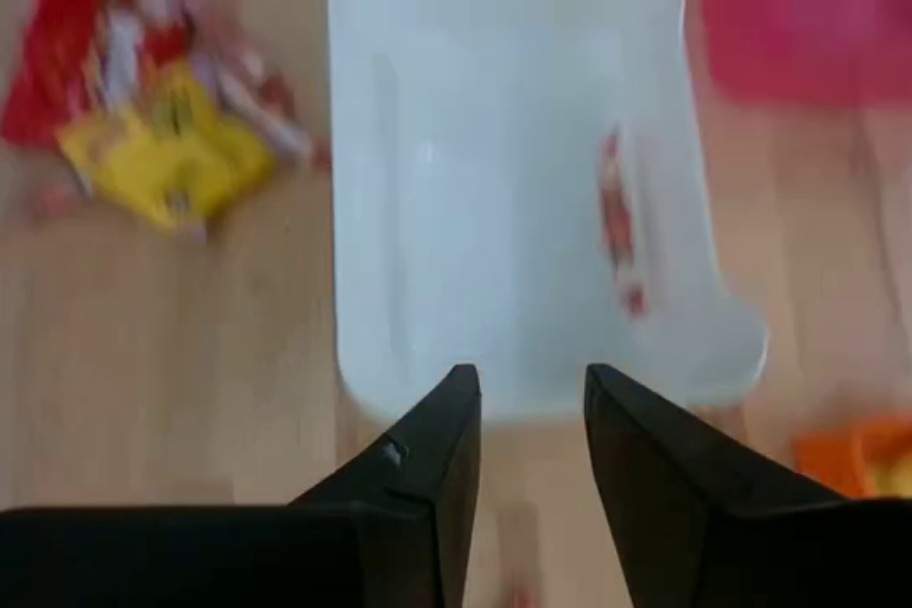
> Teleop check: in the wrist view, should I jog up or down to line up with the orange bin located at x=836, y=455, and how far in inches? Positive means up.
-3.1
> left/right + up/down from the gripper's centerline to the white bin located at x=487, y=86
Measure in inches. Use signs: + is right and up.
-0.6, 2.4
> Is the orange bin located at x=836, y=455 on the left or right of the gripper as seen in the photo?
right
